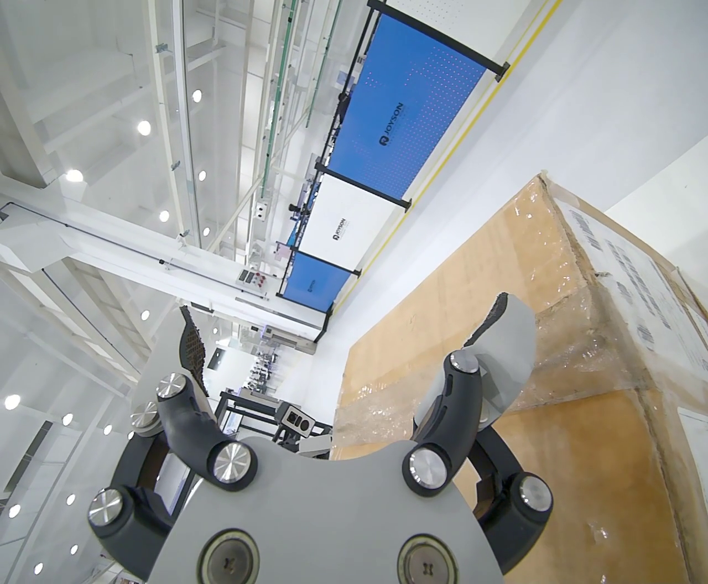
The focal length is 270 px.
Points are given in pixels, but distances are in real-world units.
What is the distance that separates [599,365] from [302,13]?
5.169 meters

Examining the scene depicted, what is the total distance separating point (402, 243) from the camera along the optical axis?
108.46 inches

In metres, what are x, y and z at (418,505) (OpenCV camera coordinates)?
(0.016, 0.045, 0.052)

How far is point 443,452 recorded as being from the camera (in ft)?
0.202

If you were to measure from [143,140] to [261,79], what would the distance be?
2.011 m

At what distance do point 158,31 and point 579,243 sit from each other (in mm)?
4311

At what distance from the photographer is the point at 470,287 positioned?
7.48 inches

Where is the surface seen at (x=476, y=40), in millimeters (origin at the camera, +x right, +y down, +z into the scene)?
(1035, -1890, 1877)

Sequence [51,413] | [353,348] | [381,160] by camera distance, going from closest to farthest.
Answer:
[353,348], [381,160], [51,413]

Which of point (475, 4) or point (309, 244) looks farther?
point (309, 244)

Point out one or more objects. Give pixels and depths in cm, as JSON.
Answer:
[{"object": "box", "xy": [457, 295], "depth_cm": 20.1}]

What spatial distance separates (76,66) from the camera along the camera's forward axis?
2360 mm

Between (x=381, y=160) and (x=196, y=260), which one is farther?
(x=196, y=260)

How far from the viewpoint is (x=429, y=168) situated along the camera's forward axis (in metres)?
2.620

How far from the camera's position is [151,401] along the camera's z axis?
0.078 m

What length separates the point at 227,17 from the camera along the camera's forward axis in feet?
11.473

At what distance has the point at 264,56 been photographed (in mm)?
3863

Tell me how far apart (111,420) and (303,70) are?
6480mm
